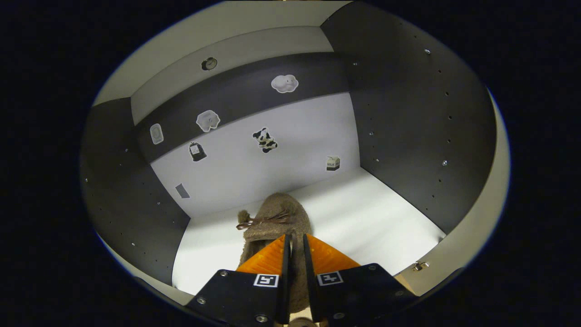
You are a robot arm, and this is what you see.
Let me know the depth of the spot at pixel column 372, row 255. In cm, please. Tell me briefly.
It's about 14.2 cm away.
The spot at pixel column 213, row 117 from the white shelf at column 363, row 213, distance, in cm? Tell me briefly.
I'd say 34.3 cm.
Compute the depth of the white shelf at column 363, row 213 in camera coordinates. In cm, please. Tell me briefly.
Close to 22.2 cm.
Report the depth value at the spot at pixel column 323, row 86. In cm, please. Tell me briefly.
24.8 cm, roughly.
I want to know how far the spot at pixel column 362, row 85 is from the camera. In cm, please. Tell me briefly.
About 20.5 cm.
Taking depth into account, what's the distance between the spot at pixel column 192, row 260 and the spot at pixel column 362, row 85, in cm? Tell me briefly.
approx 51.6 cm
Tell me which of the spot at pixel column 347, row 258 and the spot at pixel column 213, row 117 is more distant from the lens. Tell me briefly.
I think the spot at pixel column 213, row 117.
Estimate depth: the spot at pixel column 401, row 185. In cm, please. Tell me briefly.
I'd estimate 21.1 cm.
